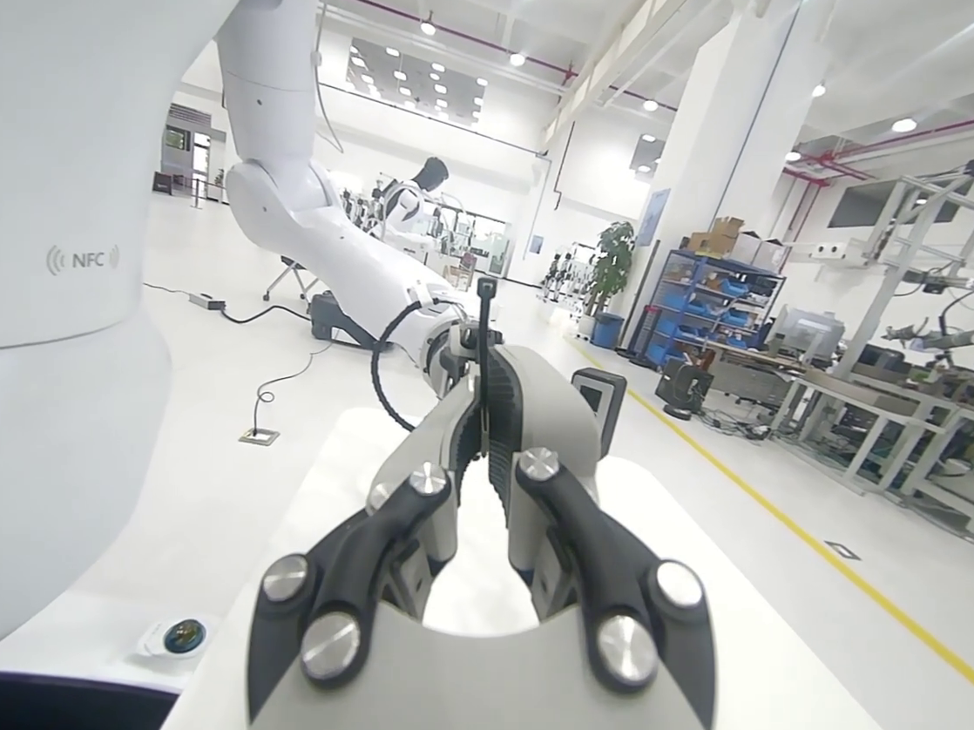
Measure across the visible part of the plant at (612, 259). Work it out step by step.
Physical size ≈ 117.1 cm
Edges: (604, 305), (620, 222)
Size in the image = √((620 − 604)² + (305 − 222)²) = 85 px
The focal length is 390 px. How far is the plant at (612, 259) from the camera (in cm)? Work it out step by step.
Distance from the camera = focal length × physical size / size in the image = 390 × 117.1 / 85 = 537.3 cm
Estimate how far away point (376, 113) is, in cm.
625.9
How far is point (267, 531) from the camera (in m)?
1.23
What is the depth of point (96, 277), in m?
0.20
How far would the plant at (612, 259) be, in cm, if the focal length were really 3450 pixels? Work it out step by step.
Distance from the camera = focal length × physical size / size in the image = 3450 × 117.1 / 85 = 4752.9 cm
